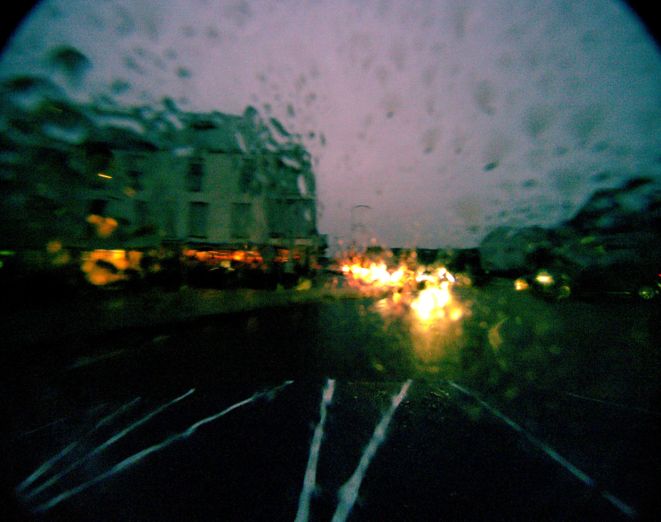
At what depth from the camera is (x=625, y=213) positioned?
28543 millimetres

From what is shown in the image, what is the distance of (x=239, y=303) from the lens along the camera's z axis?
9053mm

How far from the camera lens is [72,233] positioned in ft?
50.4

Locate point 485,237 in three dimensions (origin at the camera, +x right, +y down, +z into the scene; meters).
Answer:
(32.88, -5.57, 49.49)

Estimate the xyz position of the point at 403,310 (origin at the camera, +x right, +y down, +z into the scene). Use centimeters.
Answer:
(252, 165, 823)

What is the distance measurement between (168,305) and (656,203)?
52320 millimetres

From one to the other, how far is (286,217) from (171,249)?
329 inches

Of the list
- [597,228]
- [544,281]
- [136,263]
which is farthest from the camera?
[597,228]

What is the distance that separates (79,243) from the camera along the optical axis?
15.4m

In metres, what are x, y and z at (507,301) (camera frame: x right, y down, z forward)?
(7.49, 1.64, 9.91)

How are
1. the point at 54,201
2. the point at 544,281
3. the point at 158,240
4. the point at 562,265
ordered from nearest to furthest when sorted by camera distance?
1. the point at 544,281
2. the point at 158,240
3. the point at 54,201
4. the point at 562,265

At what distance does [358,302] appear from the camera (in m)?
9.92

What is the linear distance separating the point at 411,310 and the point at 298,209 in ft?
35.3

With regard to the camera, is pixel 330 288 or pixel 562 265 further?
pixel 562 265

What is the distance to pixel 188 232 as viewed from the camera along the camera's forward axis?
15.8 m

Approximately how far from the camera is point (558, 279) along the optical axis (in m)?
9.78

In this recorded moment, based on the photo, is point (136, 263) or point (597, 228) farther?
point (597, 228)

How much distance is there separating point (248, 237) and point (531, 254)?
1870 inches

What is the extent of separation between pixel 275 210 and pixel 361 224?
44.6 feet

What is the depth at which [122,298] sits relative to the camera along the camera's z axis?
1079 centimetres

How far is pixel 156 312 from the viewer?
293 inches

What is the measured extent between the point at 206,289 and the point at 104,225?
8.24 m

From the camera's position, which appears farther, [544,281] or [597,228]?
[597,228]
